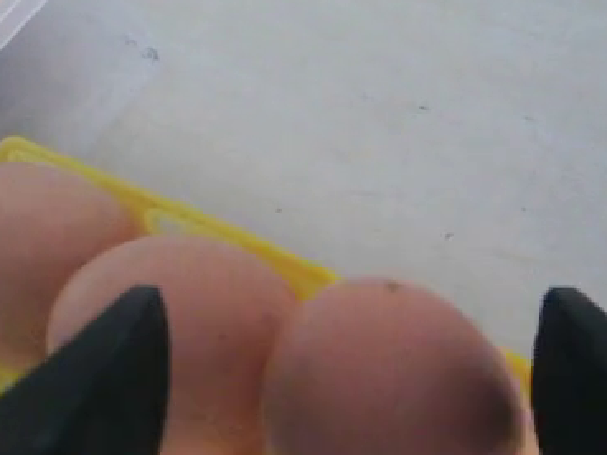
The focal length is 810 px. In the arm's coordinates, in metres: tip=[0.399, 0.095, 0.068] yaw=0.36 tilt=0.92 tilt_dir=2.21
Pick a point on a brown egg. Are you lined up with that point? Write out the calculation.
Brown egg: pixel (395, 427)
Going straight down, the gripper lands at: (355, 343)
Gap right in the picture ≈ 0.008 m
Gap up in the picture ≈ -0.014 m
Picture right, in the arm's axes = (cos(yaw), sin(yaw)) = (cos(0.36), sin(0.36)) = (0.936, 0.352)
Picture up, in the arm's axes = (-sin(yaw), cos(yaw)) = (-0.352, 0.936)
Move = gap right * picture right + gap up * picture up = 0.008 * (0.936, 0.352) + (-0.014) * (-0.352, 0.936) = (0.012, -0.010) m
Target = tip + move = (0.399, 0.095) + (0.012, -0.010) = (0.411, 0.085) m
Distance to move = sqrt(0.012^2 + (-0.010)^2) = 0.016 m
Lined up (within 0.02 m)? 0.016 < 0.02, so yes
